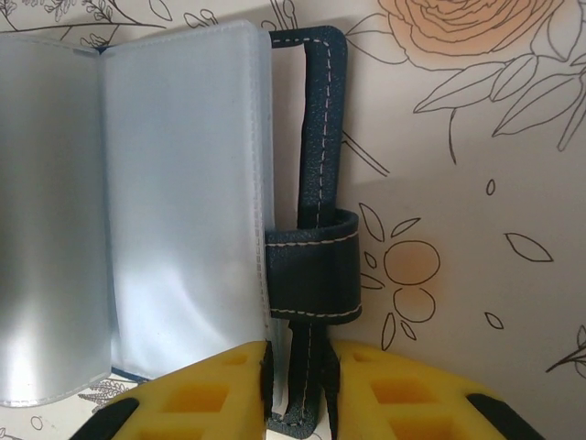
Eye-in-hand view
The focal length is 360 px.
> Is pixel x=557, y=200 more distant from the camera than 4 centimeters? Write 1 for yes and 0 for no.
1
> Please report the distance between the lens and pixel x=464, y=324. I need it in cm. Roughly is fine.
8 centimeters
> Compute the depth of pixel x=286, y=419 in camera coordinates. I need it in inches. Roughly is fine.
4 inches
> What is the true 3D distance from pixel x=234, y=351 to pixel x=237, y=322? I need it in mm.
9 millimeters
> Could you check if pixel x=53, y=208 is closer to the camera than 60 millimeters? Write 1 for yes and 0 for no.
0
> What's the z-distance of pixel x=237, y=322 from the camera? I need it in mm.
90 millimeters
